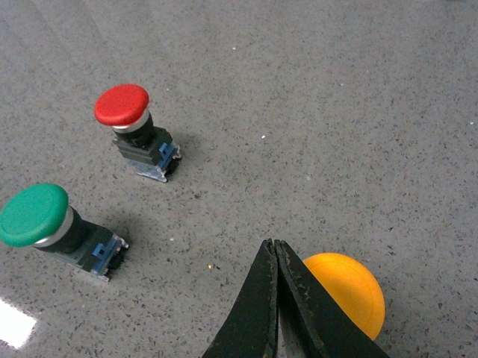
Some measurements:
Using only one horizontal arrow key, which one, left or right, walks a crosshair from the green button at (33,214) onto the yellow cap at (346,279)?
right
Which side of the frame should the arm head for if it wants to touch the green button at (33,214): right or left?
left
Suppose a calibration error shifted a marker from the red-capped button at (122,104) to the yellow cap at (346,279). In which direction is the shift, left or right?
right
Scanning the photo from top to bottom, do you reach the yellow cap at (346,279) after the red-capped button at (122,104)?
yes
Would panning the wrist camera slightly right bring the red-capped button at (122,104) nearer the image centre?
no
